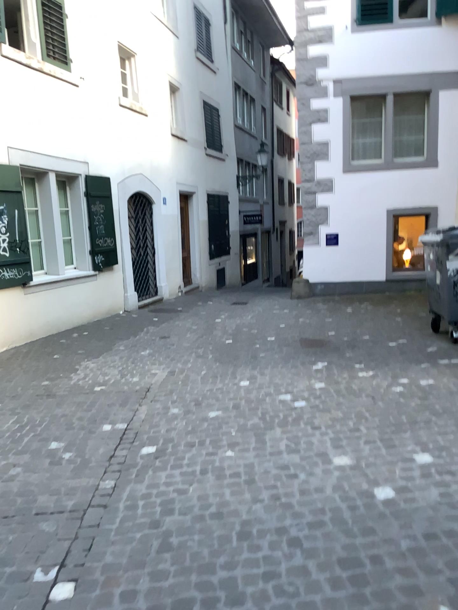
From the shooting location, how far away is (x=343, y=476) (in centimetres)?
282

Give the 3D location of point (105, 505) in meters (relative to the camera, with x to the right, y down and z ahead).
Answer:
(-0.68, 1.15, 2.81)

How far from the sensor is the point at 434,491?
2.56 m

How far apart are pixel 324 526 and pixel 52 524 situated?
1.40 m

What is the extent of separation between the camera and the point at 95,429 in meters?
3.99

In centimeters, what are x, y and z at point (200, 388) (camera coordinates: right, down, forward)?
(-26, 86, 482)

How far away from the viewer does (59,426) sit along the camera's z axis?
13.4ft

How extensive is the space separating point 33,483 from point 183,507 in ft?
3.46

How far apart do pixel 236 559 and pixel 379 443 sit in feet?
4.51

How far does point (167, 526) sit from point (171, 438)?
1158 millimetres

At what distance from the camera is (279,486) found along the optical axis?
280 centimetres

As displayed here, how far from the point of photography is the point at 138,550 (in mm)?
2348

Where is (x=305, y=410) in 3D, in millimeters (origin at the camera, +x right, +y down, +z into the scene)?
(603, 870, 3943)

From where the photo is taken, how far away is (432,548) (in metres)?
2.13

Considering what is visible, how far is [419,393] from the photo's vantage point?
3988 millimetres

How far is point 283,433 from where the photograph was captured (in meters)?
3.52
